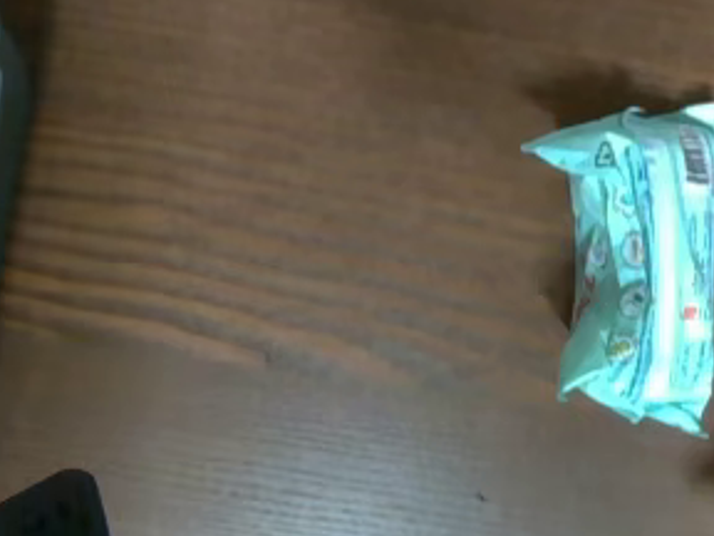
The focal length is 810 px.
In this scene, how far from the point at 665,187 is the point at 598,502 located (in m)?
0.13

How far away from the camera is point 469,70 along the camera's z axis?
316 mm

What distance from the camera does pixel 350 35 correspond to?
12.67 inches

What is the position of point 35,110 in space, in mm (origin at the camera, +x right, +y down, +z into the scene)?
(-123, -62, 334)

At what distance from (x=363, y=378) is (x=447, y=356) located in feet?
0.11

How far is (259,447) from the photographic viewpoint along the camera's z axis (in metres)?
0.32

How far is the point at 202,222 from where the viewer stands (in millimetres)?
327

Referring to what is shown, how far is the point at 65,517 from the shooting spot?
99 millimetres

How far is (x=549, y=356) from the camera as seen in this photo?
311 mm

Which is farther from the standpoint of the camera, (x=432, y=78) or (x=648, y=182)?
(x=432, y=78)

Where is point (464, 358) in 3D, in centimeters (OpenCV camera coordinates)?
(4.3, 3.5, 31.5)

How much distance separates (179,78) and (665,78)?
0.19 metres

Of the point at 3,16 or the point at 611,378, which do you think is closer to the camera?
the point at 611,378

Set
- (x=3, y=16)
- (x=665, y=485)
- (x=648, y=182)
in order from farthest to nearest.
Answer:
(x=3, y=16) → (x=665, y=485) → (x=648, y=182)

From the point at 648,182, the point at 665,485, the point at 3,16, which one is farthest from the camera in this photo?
the point at 3,16

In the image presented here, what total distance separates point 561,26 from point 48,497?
275mm

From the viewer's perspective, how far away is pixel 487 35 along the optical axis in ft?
1.04

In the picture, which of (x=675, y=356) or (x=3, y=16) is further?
(x=3, y=16)

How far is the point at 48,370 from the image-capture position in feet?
1.09

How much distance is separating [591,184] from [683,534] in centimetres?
14.4

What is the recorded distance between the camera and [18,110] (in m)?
0.32

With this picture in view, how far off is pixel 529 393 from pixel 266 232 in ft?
0.40

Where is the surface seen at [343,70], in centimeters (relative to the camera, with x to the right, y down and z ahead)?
(-0.4, -7.8, 32.2)
